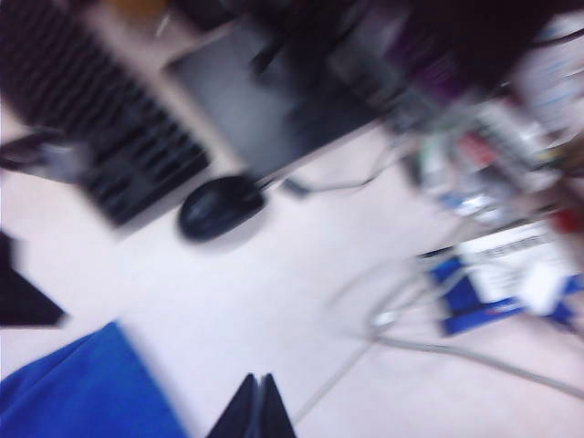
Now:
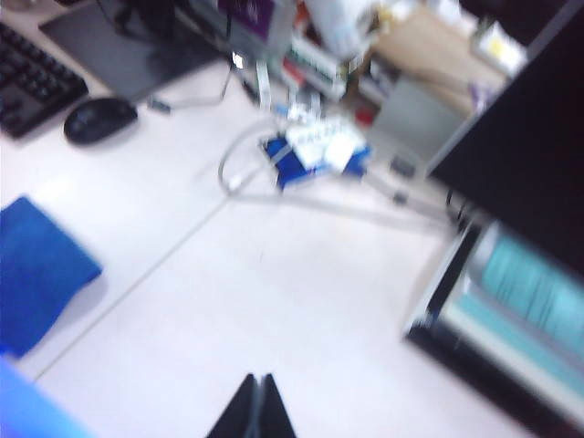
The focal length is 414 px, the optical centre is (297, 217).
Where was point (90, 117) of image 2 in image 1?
[208, 206]
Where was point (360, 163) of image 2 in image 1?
[570, 307]
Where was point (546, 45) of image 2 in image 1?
out of view
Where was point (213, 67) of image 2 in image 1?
[367, 136]
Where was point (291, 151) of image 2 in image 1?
[465, 278]
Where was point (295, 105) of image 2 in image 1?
[471, 196]
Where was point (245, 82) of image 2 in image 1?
[403, 155]
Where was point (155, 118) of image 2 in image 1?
[288, 203]
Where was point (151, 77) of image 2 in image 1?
[288, 146]
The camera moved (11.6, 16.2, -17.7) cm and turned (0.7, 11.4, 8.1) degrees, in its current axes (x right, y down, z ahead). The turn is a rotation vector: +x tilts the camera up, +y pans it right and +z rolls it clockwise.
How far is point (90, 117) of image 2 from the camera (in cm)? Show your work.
Match in image 1: (208, 206)
Lens distortion: small
Corrected for the turn = (208, 206) rotated by (-0.7, -11.4, -8.1) degrees = (117, 230)
Disparity in y = 230 - 117 = 113 px
Pixels from centre = 230 - 217 = 13 px
Depth = (focal length * move down - pixels from centre * move ahead) / disparity = (414 * 16.2 - 13 * (-17.7)) / 113 = (6706.8 - (-230.1)) / 113 = 6936.9 / 113 = 61.4 cm
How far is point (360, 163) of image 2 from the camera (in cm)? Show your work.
Match in image 1: (570, 307)
Lens distortion: small
Corrected for the turn = (570, 307) rotated by (-0.7, -11.4, -8.1) degrees = (474, 273)
Disparity in x = 474 - 360 = 114 px
Pixels from centre = 474 - 297 = 177 px
Depth = (focal length * move right - pixels from centre * move ahead) / disparity = (414 * 11.6 - 177 * (-17.7)) / 114 = (4802.4 - (-3132.9)) / 114 = 7935.3 / 114 = 69.6 cm
